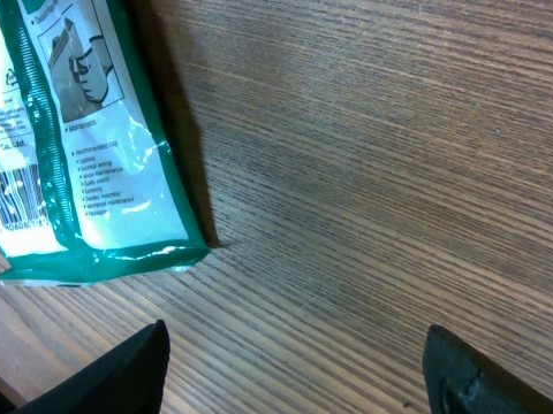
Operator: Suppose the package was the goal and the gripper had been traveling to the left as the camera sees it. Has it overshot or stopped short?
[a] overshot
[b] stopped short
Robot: b
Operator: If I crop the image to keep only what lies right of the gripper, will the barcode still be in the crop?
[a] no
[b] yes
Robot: a
